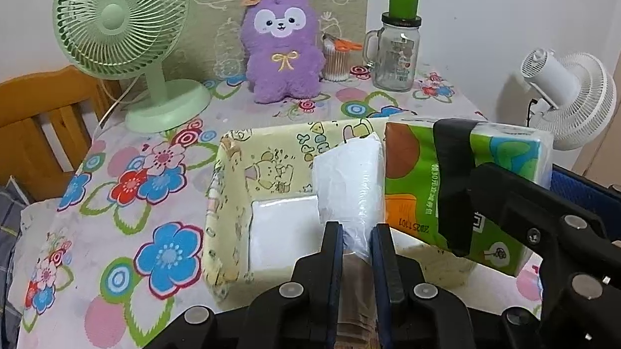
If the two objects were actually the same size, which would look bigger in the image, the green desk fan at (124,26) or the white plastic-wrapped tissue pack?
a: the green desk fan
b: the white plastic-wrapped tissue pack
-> b
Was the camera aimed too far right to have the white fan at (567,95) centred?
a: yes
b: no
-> b
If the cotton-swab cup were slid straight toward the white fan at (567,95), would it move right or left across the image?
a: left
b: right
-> b
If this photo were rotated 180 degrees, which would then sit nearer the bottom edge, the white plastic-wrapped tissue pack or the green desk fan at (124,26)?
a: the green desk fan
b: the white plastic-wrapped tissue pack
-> a
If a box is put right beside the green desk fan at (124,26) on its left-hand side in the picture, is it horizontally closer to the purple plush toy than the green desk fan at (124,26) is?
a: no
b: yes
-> a
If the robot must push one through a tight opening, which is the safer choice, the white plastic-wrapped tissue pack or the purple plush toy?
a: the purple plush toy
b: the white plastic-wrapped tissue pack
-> b
